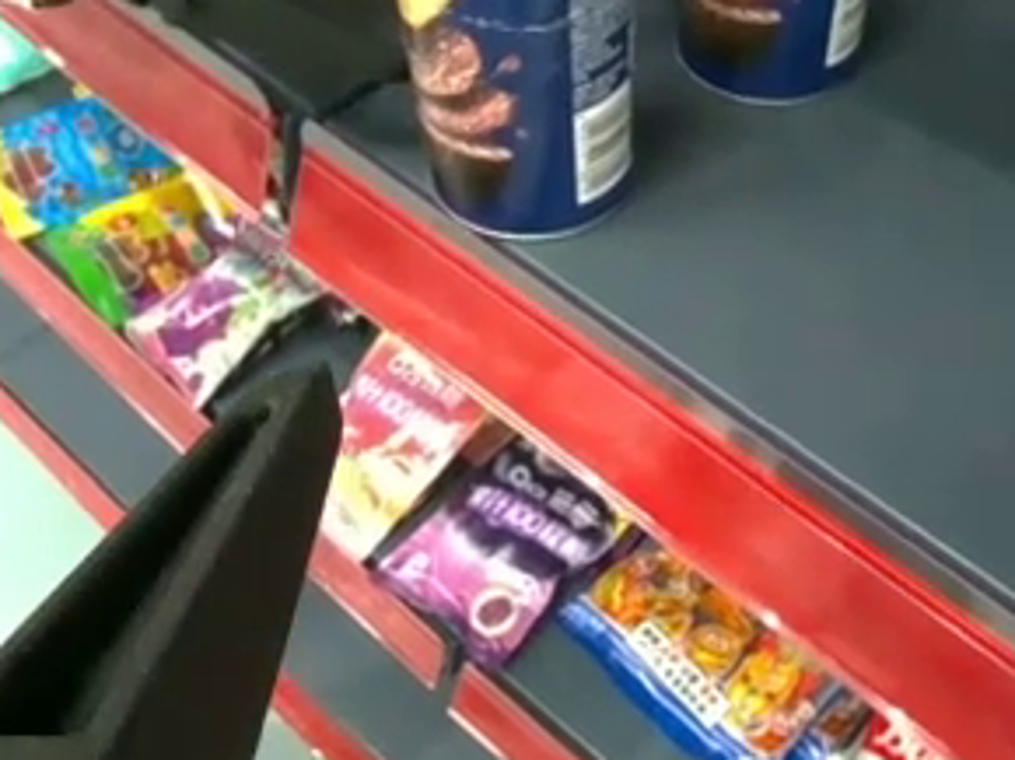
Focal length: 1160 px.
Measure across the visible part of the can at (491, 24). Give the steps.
True size ≈ 5.8 cm
Edges: (404, 24), (631, 24)
Apparent size = 631 - 404 = 227 px
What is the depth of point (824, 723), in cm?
68.1
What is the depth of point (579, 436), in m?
0.345
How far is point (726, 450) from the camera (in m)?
0.313
